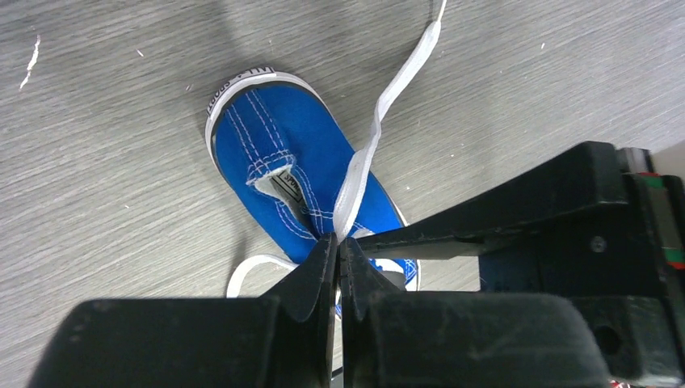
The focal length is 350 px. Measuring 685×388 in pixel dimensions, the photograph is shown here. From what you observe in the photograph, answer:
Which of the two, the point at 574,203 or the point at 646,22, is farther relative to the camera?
the point at 646,22

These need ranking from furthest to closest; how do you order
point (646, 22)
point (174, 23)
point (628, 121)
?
point (628, 121), point (646, 22), point (174, 23)

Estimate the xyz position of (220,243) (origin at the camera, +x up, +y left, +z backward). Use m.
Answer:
(-0.033, 0.083, -0.238)

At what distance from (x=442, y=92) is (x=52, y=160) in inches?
9.15

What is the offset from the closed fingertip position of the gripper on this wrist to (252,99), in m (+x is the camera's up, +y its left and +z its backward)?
(0.061, 0.037, -0.006)

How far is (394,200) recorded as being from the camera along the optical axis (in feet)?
0.939

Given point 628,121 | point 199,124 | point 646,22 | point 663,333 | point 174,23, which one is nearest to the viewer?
point 663,333

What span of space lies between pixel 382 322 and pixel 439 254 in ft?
0.479

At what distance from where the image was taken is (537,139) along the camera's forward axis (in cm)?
32.1

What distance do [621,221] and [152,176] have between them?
0.213m

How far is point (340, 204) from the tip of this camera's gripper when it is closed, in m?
0.017

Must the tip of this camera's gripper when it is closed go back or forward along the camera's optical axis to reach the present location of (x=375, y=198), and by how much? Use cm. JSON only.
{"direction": "forward", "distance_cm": 7.3}

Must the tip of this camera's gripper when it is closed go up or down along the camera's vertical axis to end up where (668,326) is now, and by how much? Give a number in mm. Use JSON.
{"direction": "down", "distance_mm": 17}

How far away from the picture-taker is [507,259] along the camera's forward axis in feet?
0.514

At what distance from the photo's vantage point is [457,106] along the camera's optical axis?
0.259m

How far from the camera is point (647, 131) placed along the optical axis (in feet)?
1.303

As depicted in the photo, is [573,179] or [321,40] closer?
[573,179]

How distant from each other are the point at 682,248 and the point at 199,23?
0.203m

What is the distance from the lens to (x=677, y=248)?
102 mm

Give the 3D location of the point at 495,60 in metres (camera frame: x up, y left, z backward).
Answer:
(0.097, -0.110, -0.250)

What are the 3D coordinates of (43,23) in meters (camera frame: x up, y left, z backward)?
(0.070, 0.122, -0.141)

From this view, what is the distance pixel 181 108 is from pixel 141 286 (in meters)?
0.127

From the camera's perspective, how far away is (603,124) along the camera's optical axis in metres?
0.354

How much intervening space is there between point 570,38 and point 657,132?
24.9cm

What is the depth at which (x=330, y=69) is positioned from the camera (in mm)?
203

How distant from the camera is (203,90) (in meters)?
0.180

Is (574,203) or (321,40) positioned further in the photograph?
(321,40)
